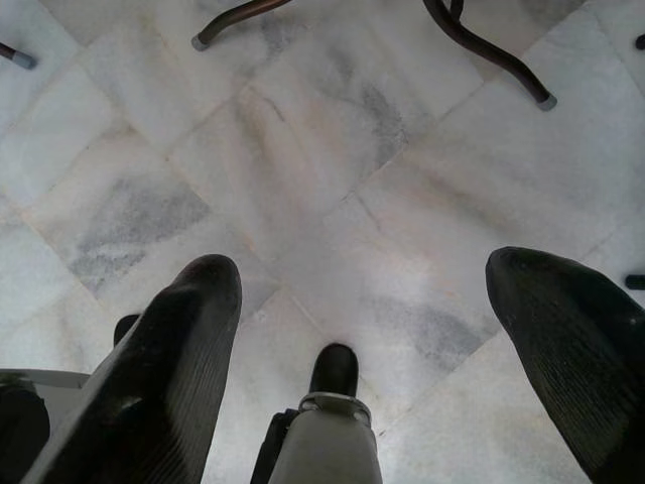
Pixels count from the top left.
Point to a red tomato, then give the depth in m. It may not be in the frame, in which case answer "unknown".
unknown
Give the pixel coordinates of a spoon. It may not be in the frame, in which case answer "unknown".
unknown
Give a pixel on any table legs, and its distance along the optical axis in m. It may not be in the frame, in which case answer "unknown".
495,56, 0.604 m
How far into the scene is pixel 419,267, counting from the camera?
Its depth is about 0.669 m.
